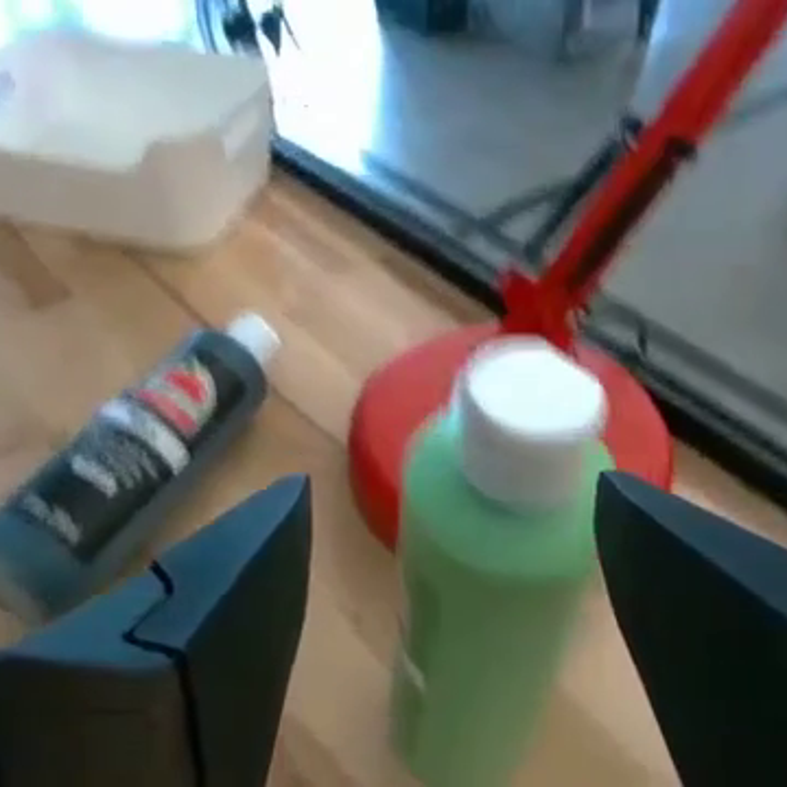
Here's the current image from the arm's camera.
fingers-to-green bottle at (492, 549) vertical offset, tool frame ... down 1.0 inches
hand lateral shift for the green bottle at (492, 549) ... right 0.3 inches
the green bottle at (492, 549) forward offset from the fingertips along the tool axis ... 1.1 inches
